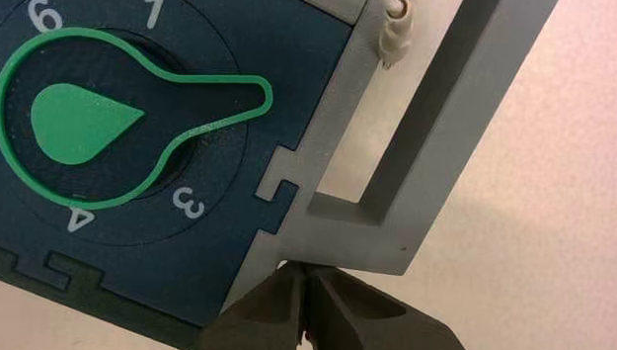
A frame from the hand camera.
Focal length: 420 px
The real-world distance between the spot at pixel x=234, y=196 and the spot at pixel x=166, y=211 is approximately 2.0 cm.
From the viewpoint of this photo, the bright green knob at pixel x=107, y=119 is 10.6 cm away.
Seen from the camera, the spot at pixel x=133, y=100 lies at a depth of 10.7 cm.
